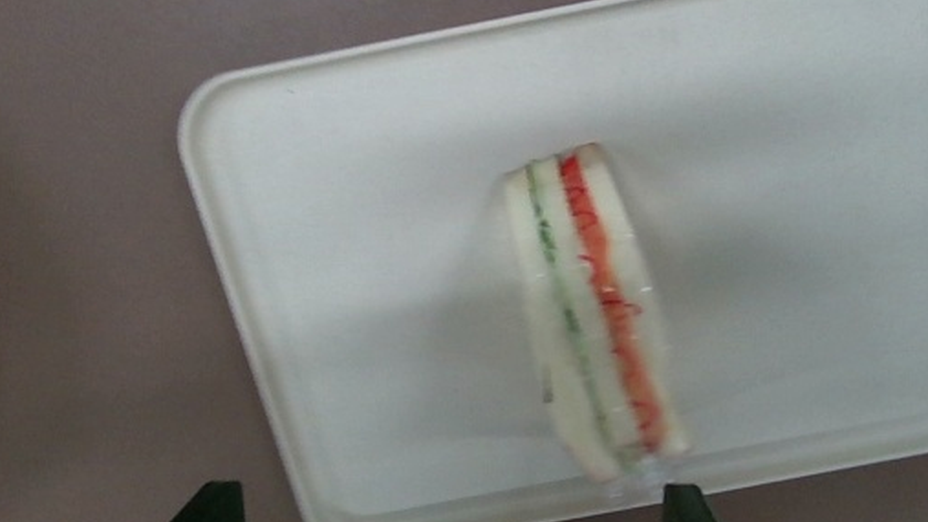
How long is the sandwich please? A rough figure will do. Tell me briefly. -> Estimated 6 inches.
gripper aperture needed for the sandwich? A rough figure will do. Tell me briefly. -> 2 inches wide.
The cream tray is how far from the camera? A rough figure will do. Tell me briefly. -> Roughly 14 inches from the viewpoint.
Estimate the camera's range to the sandwich. A rough figure will do. Tell me briefly. -> 11 inches.
